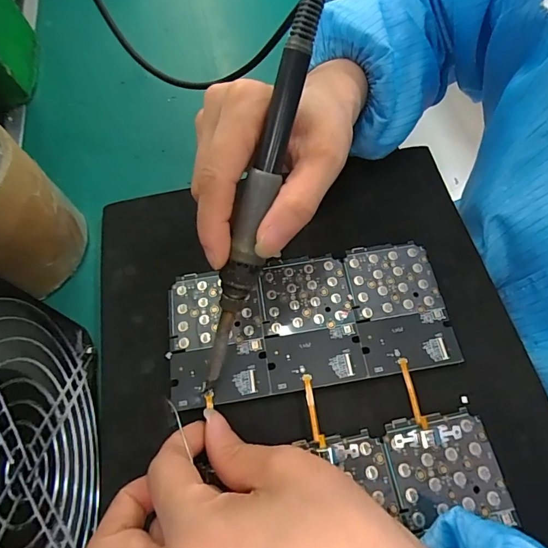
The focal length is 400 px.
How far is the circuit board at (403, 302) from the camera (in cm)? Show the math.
Edge pixels: (390, 245), (415, 370)
True span ~ 7.9 cm
Span in the image = sqrt((415 - 390)**2 + (370 - 245)**2) = 127 px
Depth = focal length * true span / span in the image = 400 * 7.9 / 127 = 24.9 cm
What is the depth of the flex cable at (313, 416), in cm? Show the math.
Edge pixels: (304, 374), (320, 448)
True span ~ 4.2 cm
Span in the image = sqrt((320 - 304)**2 + (448 - 374)**2) = 76 px
Depth = focal length * true span / span in the image = 400 * 4.2 / 76 = 22.1 cm
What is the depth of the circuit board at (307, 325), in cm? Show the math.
Edge pixels: (297, 262), (320, 386)
True span ~ 7.7 cm
Span in the image = sqrt((320 - 297)**2 + (386 - 262)**2) = 126 px
Depth = focal length * true span / span in the image = 400 * 7.7 / 126 = 24.4 cm
